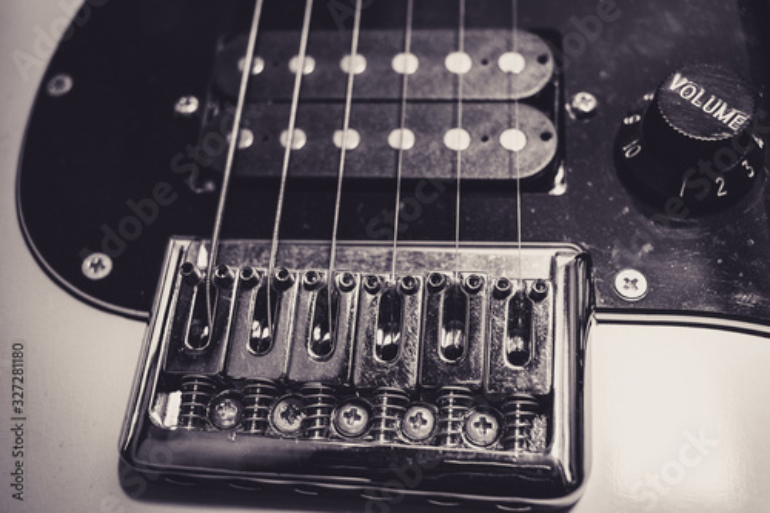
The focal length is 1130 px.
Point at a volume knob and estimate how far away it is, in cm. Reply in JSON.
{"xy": [692, 144], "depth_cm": 20.2}
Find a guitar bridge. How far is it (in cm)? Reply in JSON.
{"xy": [367, 372], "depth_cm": 19.4}
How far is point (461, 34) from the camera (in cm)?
23.8
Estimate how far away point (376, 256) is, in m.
0.210
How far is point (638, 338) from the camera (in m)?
0.206
